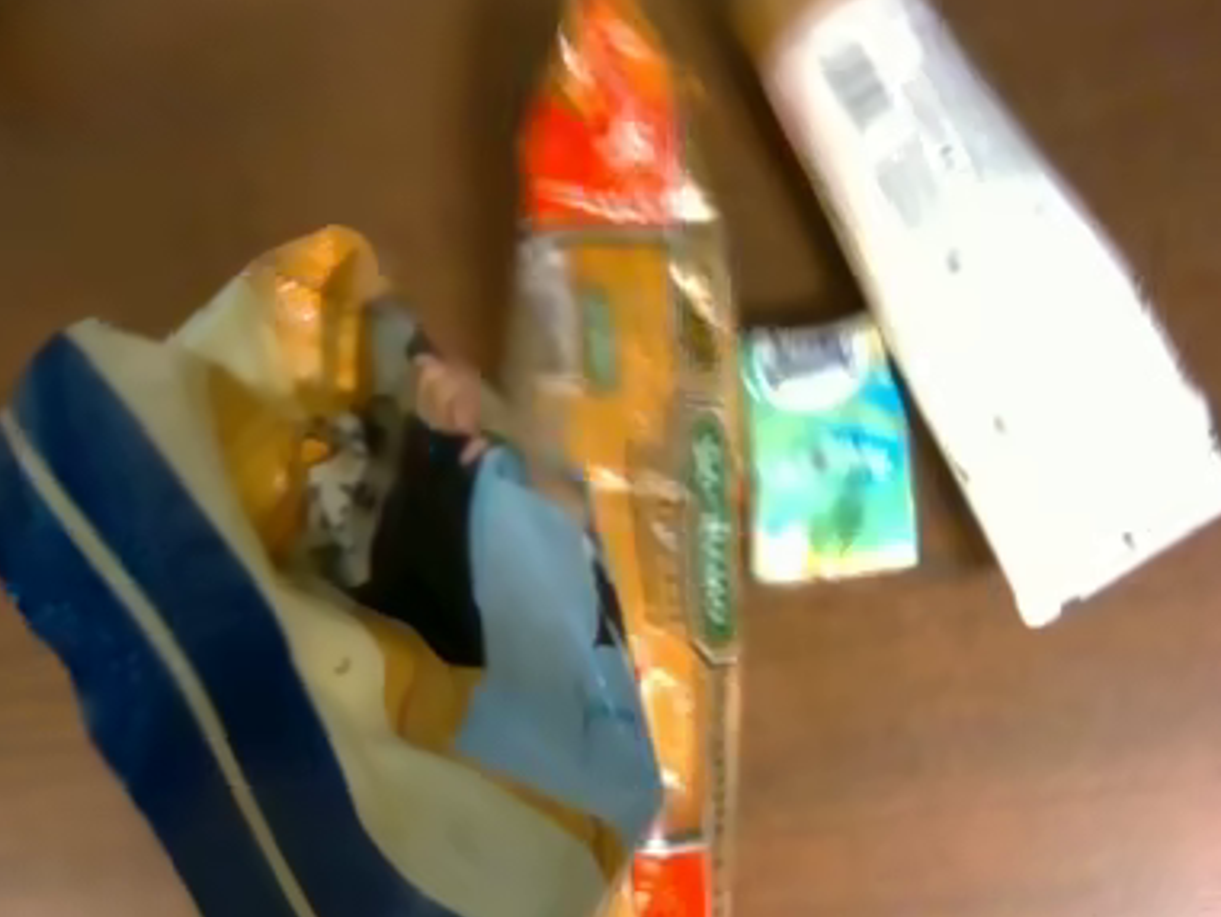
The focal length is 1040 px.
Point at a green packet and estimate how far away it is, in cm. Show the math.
Position in the image: (834, 495)
Opposite edges: (818, 328), (837, 577)
Apparent span = √((837 - 818)² + (577 - 328)²) = 250 px
Physical span ≈ 7.8 cm
Depth = focal length × physical span / apparent span = 1040 × 7.8 / 250 = 32.4 cm
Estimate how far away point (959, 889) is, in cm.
32.9
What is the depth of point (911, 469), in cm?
33.0
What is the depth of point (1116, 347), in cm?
27.0
